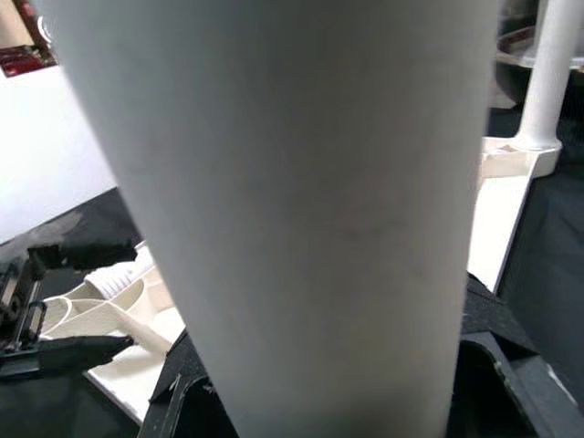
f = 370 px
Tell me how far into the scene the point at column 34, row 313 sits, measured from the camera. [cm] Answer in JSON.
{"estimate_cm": 25.4}
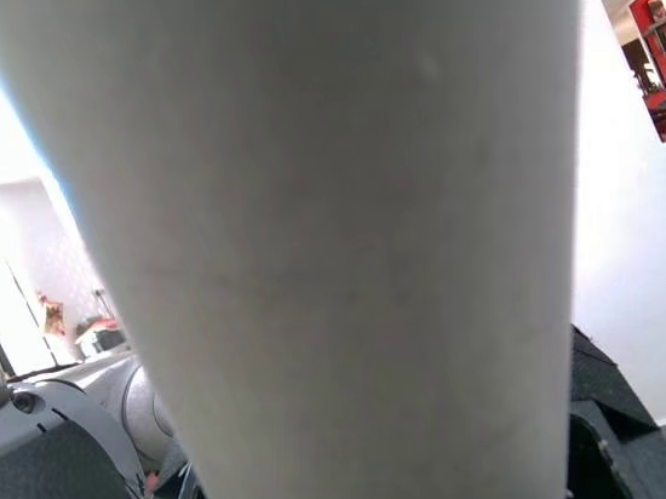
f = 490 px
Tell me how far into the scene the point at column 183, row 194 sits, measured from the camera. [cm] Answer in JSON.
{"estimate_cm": 5.0}
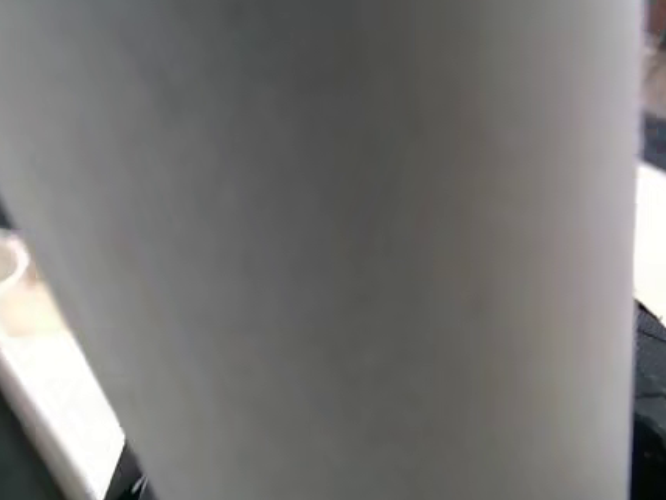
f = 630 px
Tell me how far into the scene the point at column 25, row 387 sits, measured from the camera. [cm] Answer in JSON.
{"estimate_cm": 25.4}
